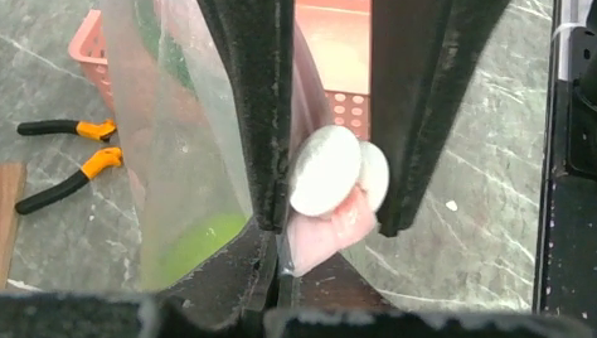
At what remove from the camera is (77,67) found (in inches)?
22.43

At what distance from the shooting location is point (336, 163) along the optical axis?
8.7cm

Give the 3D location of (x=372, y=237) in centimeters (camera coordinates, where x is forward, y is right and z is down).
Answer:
(45.1, 6.1, 5.6)

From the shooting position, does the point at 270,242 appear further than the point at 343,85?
No

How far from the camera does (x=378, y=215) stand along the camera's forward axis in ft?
0.325

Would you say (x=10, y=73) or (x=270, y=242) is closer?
(x=270, y=242)

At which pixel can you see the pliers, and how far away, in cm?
(78, 182), 47.5 cm

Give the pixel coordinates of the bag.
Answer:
(159,87)

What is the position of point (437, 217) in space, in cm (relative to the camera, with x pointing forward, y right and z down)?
(45.9, 11.8, 4.1)

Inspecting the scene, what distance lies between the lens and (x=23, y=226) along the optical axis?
1.517 feet

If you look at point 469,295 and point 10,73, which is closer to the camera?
point 469,295

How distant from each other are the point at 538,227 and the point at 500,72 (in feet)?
0.593

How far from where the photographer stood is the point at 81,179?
475mm

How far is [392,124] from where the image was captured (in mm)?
92

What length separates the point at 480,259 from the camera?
0.437 meters

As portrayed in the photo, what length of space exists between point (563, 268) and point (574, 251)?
0.064 feet

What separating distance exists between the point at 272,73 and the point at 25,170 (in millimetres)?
482

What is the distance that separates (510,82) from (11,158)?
19.21 inches

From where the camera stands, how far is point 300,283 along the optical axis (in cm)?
8.7
